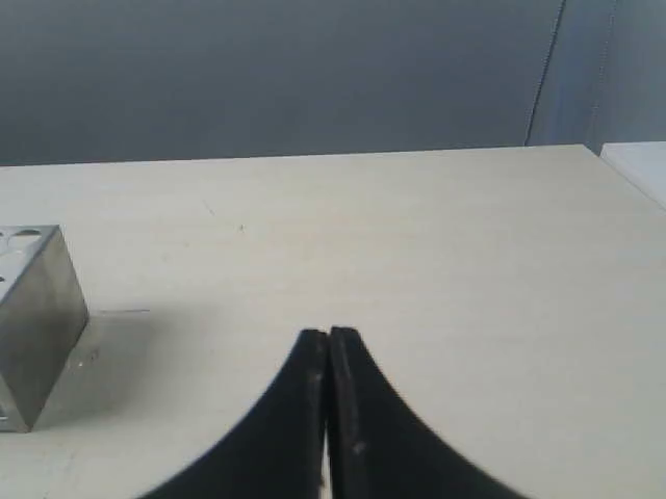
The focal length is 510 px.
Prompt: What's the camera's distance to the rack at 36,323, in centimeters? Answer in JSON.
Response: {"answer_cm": 33.5}

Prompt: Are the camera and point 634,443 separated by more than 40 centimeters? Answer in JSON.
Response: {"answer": false}

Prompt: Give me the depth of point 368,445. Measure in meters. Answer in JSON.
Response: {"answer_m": 0.071}

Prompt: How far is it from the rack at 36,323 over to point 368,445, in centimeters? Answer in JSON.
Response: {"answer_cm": 32.9}

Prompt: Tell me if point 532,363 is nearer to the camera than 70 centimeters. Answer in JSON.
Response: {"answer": true}

